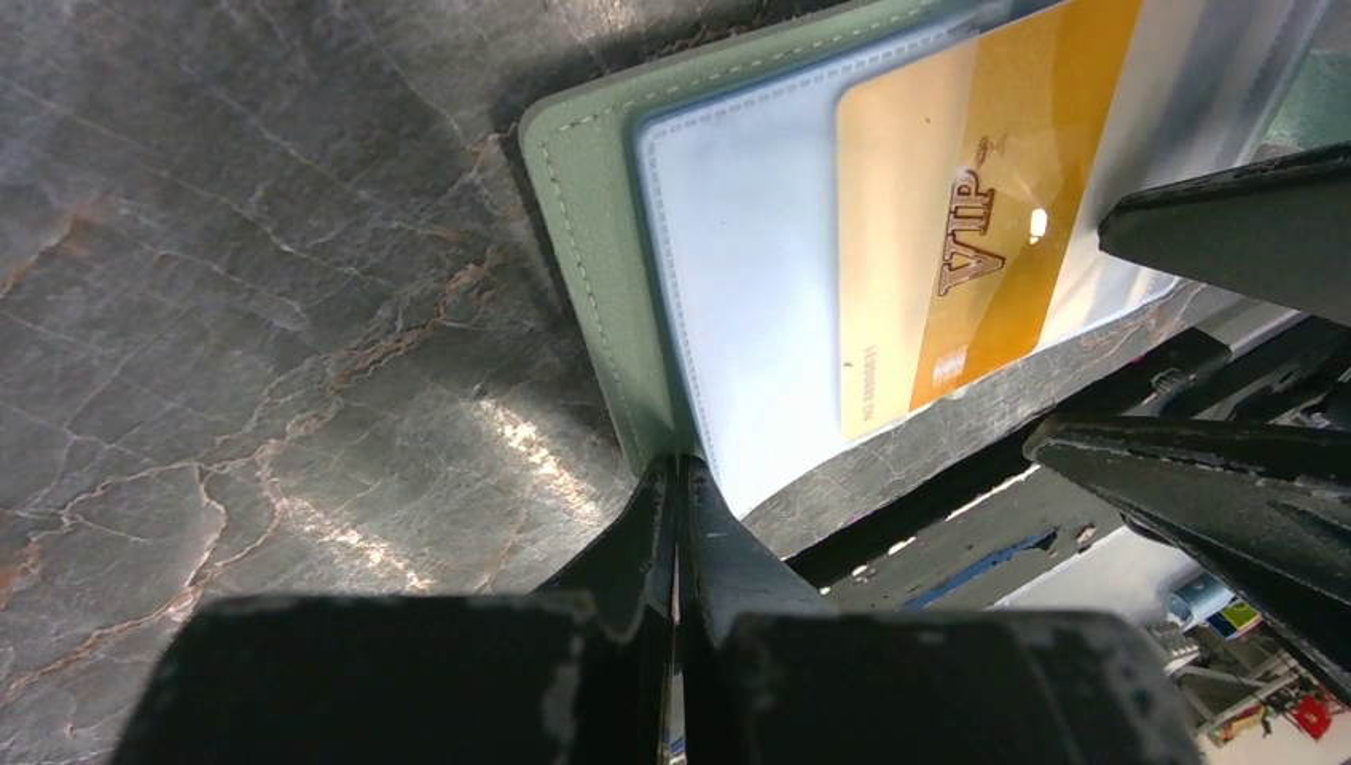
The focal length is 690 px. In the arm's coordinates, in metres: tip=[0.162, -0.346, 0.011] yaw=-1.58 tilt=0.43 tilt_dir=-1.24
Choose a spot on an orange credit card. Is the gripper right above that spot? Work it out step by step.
Orange credit card: at (969, 131)
Going straight down, the gripper lands at: (669, 456)
Error right in the image ≈ 0.050 m
Error up in the image ≈ 0.068 m
Image right, in the arm's axes = (cos(yaw), sin(yaw)) = (cos(-1.58), sin(-1.58)) = (-0.009, -1.000)
Image up, in the arm's axes = (-sin(yaw), cos(yaw)) = (1.000, -0.009)
Move = error right × image right + error up × image up = 0.050 × (-0.009, -1.000) + 0.068 × (1.000, -0.009) = (0.068, -0.051) m
Goal = tip + move = (0.162, -0.346) + (0.068, -0.051) = (0.230, -0.397) m
Length of the move = √(0.068² + (-0.051)²) = 0.085 m
Lined up (within 0.02 m)? 0.085 ≥ 0.02, so no
